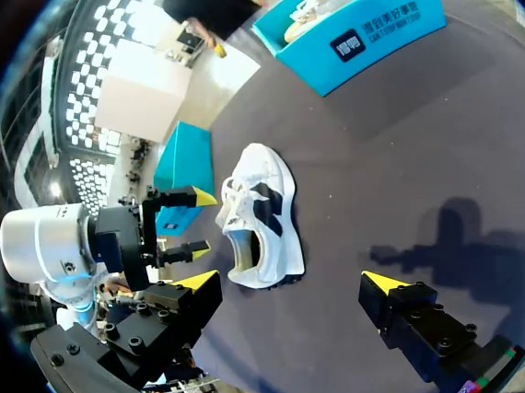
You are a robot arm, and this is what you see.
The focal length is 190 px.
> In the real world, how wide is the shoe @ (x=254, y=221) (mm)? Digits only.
135
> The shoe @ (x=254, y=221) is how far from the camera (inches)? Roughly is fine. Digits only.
12
